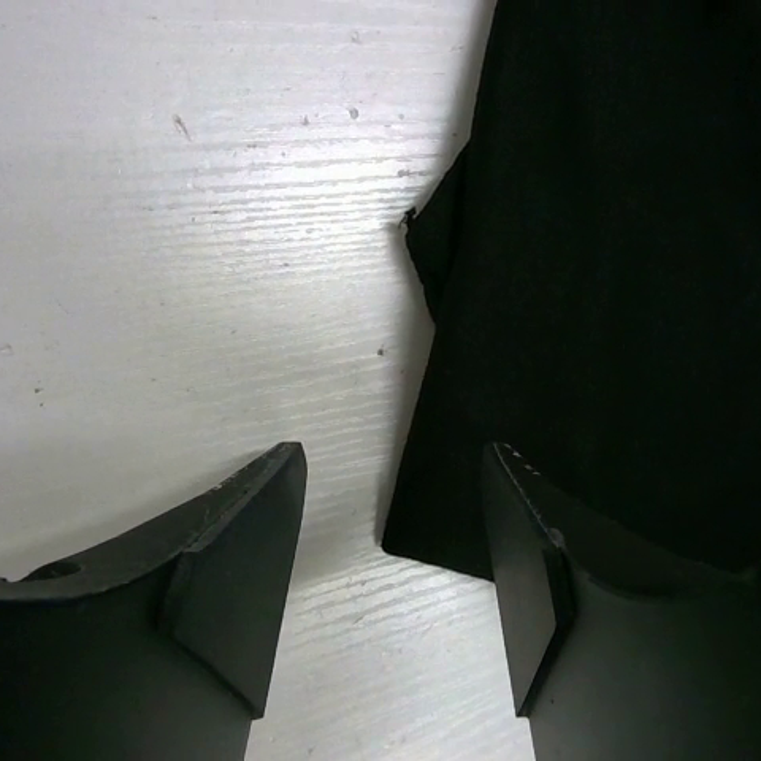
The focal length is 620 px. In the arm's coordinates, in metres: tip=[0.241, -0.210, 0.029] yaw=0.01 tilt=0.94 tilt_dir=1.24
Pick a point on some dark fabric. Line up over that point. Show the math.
Dark fabric: at (669, 249)
Going straight down, the gripper lands at: (362, 450)
Gap right in the image ≈ 0.106 m
Gap up in the image ≈ 0.061 m
Image right, in the arm's axes = (cos(yaw), sin(yaw)) = (cos(0.01), sin(0.01)) = (1.000, 0.010)
Image up, in the arm's axes = (-sin(yaw), cos(yaw)) = (-0.010, 1.000)
Move = gap right · image right + gap up · image up = 0.106 · (1.000, 0.010) + 0.061 · (-0.010, 1.000) = (0.105, 0.062) m
Goal = tip + move = (0.241, -0.210) + (0.105, 0.062) = (0.346, -0.148) m
Length of the move = √(0.105² + 0.062²) = 0.122 m
Lined up already (within 0.02 m)? 0.122 ≥ 0.02, so no
